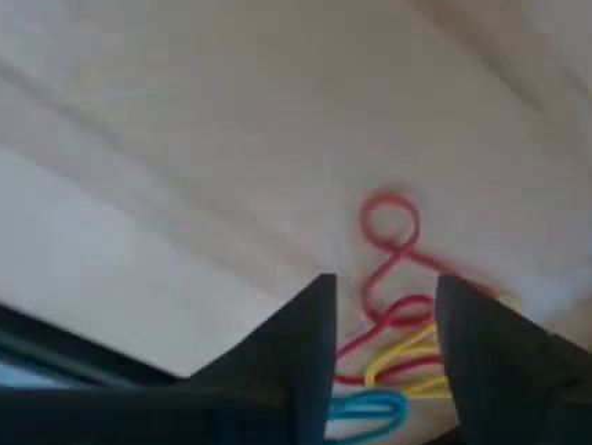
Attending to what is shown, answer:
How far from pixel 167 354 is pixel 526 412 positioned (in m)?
0.153

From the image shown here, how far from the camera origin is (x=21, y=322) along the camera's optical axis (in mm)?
178

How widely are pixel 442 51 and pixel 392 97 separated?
0.64 inches

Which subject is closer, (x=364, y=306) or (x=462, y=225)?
(x=462, y=225)

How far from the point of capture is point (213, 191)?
0.445ft

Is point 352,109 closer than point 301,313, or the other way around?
point 301,313

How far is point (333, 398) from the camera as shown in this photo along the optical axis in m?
0.205

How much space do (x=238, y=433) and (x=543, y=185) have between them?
0.126m

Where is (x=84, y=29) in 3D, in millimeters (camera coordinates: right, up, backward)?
(-48, 45, -108)

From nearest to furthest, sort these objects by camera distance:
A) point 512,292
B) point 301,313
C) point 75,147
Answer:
point 301,313 < point 75,147 < point 512,292

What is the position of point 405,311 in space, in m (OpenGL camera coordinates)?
(0.042, -0.034, -0.167)

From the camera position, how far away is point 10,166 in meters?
0.133

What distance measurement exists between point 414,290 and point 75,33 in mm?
127

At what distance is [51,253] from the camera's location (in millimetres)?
154

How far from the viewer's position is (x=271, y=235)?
0.146 metres

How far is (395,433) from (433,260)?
123mm

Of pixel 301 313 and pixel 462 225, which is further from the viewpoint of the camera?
pixel 462 225

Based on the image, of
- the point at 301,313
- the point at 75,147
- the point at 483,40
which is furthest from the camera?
the point at 75,147

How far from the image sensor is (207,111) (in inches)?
4.70

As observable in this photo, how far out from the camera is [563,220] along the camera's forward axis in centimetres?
13.7

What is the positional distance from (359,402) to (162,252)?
0.376ft

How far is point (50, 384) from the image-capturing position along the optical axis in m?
0.195

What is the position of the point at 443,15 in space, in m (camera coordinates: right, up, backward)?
(0.035, 0.048, -0.101)
